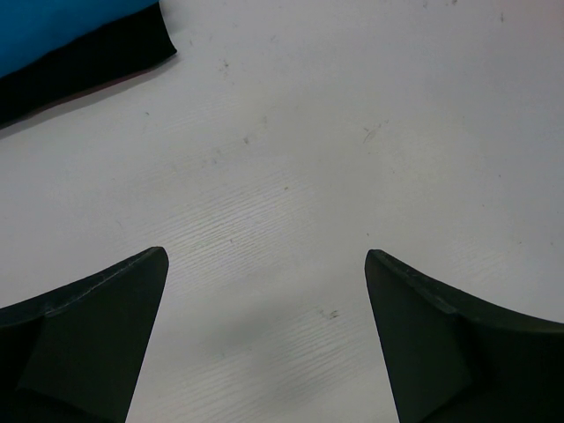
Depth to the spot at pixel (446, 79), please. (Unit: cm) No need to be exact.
38
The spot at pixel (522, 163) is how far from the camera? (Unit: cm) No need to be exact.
37
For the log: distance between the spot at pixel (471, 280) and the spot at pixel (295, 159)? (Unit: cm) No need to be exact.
21
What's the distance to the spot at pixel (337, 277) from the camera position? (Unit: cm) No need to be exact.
33
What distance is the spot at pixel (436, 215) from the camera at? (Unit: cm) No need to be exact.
35
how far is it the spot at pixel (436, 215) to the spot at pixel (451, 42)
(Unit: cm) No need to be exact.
20
